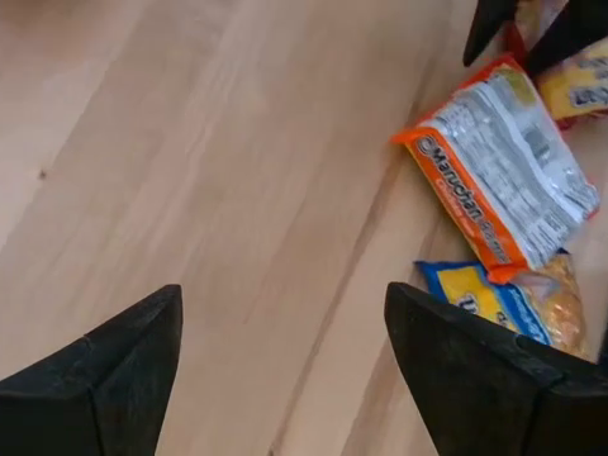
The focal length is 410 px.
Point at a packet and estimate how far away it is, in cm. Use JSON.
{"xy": [489, 151], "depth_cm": 26.7}
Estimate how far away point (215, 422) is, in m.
0.24
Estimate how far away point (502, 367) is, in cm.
6.4
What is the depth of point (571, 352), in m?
0.27
